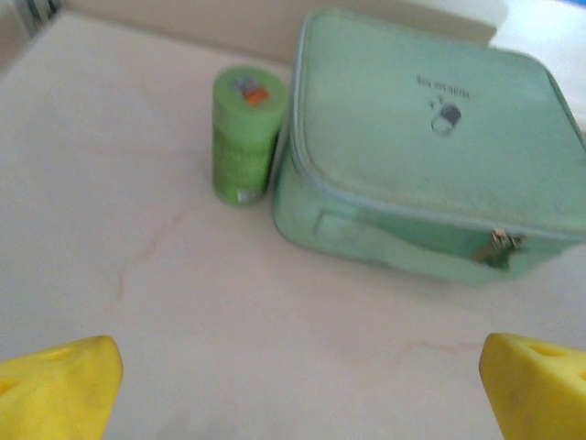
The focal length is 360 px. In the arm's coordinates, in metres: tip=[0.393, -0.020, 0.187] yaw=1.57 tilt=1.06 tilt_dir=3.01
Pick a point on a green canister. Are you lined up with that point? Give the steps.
Green canister: pixel (245, 133)
Where the gripper would land, going straight down: (244, 418)
Gap right in the picture ≈ -0.018 m
Gap up in the picture ≈ 0.156 m
Picture right, in the arm's axes = (cos(yaw), sin(yaw)) = (cos(1.57), sin(1.57)) = (0.001, 1.000)
Picture up, in the arm's axes = (-sin(yaw), cos(yaw)) = (-1.000, 0.001)
Move = gap right * picture right + gap up * picture up = -0.018 * (0.001, 1.000) + 0.156 * (-1.000, 0.001) = (-0.156, -0.018) m
Goal = tip + move = (0.393, -0.020) + (-0.156, -0.018) = (0.237, -0.038) m
Length of the move = sqrt((-0.156)^2 + (-0.018)^2) = 0.157 m
Lined up (within 0.02 m)? 0.157 >= 0.02, so no
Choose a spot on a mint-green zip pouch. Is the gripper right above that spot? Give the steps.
Mint-green zip pouch: pixel (430, 137)
Where the gripper would land, going straight down: (244, 418)
Gap right in the picture ≈ 0.122 m
Gap up in the picture ≈ 0.182 m
Picture right, in the arm's axes = (cos(yaw), sin(yaw)) = (cos(1.57), sin(1.57)) = (0.001, 1.000)
Picture up, in the arm's axes = (-sin(yaw), cos(yaw)) = (-1.000, 0.001)
Move = gap right * picture right + gap up * picture up = 0.122 * (0.001, 1.000) + 0.182 * (-1.000, 0.001) = (-0.182, 0.122) m
Goal = tip + move = (0.393, -0.020) + (-0.182, 0.122) = (0.211, 0.102) m
Length of the move = sqrt((-0.182)^2 + 0.122^2) = 0.219 m
Lined up (within 0.02 m)? 0.219 >= 0.02, so no
